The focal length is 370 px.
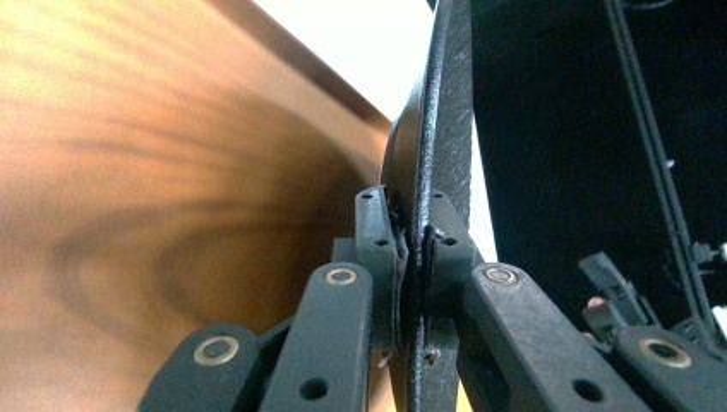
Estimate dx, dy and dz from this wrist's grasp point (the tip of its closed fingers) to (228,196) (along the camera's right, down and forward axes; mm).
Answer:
(-62, -6, 34)

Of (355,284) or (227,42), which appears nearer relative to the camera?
(355,284)

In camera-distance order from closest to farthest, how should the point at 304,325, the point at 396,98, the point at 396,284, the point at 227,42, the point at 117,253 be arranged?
the point at 304,325 < the point at 396,284 < the point at 117,253 < the point at 227,42 < the point at 396,98

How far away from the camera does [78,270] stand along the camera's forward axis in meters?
0.096

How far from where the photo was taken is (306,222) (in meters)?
0.185

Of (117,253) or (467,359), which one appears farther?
(117,253)

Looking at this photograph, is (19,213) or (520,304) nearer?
(520,304)

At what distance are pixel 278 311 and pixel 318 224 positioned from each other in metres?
0.053

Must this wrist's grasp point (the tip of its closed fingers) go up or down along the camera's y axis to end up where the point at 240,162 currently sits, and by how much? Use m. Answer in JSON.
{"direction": "up", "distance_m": 0.020}

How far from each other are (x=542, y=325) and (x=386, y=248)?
0.115 feet

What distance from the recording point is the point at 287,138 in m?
0.184

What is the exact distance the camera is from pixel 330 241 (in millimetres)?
201

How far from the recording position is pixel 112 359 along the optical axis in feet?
0.326

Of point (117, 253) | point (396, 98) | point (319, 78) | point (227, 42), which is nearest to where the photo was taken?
point (117, 253)

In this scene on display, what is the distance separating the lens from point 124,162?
11.2cm

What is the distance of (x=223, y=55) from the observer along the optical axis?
0.512 feet

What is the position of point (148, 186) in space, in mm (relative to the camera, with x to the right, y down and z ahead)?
(-68, -6, 117)

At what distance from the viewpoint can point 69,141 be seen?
0.327ft

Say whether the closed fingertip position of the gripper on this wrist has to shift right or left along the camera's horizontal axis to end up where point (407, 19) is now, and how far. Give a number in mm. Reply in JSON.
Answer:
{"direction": "right", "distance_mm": 39}

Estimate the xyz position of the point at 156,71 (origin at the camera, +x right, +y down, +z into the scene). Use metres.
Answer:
(-0.071, -0.046, 0.127)

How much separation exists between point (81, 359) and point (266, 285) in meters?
0.069

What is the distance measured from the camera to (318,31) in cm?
23.7

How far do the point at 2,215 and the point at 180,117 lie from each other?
61 mm

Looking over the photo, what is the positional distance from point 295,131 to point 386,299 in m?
0.130

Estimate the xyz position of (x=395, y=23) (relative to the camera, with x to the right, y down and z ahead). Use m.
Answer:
(0.032, -0.187, 0.379)

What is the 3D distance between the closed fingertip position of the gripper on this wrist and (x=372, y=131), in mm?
172
